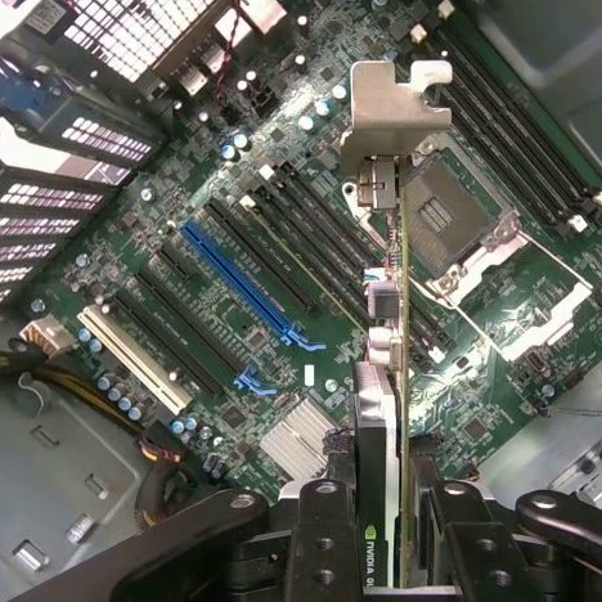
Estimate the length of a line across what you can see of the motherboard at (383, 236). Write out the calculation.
Actual size ≈ 30.5 cm
Opposite edges: (172, 430), (534, 99)
Size in pixels = sqrt((534 - 172)^2 + (430 - 99)^2) = 491 px
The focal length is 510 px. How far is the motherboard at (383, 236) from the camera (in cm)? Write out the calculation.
Distance from the camera = focal length * actual size / size in pixels = 510 * 30.5 / 491 = 31.7 cm
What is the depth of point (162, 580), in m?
0.084
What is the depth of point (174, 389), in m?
0.317
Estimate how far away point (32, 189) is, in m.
0.232
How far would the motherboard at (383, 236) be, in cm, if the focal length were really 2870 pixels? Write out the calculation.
Distance from the camera = focal length * actual size / size in pixels = 2870 * 30.5 / 491 = 178.3 cm
